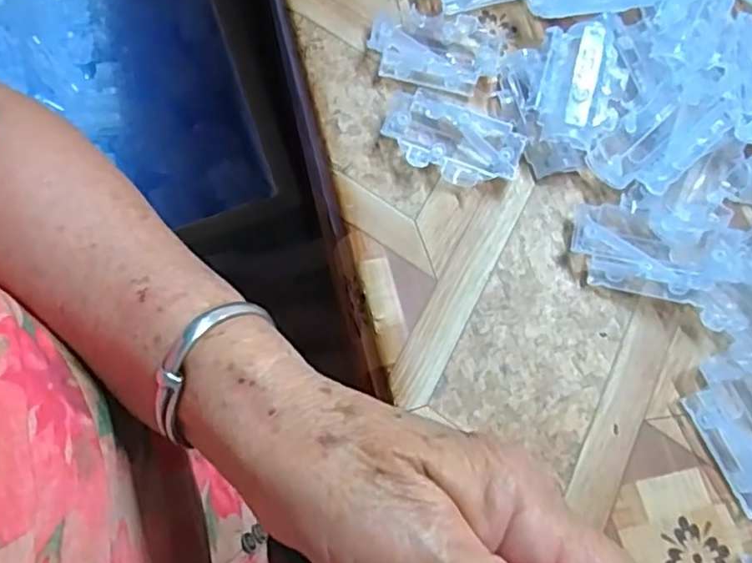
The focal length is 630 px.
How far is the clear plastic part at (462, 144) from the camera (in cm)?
31.4
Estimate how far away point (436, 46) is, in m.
0.331
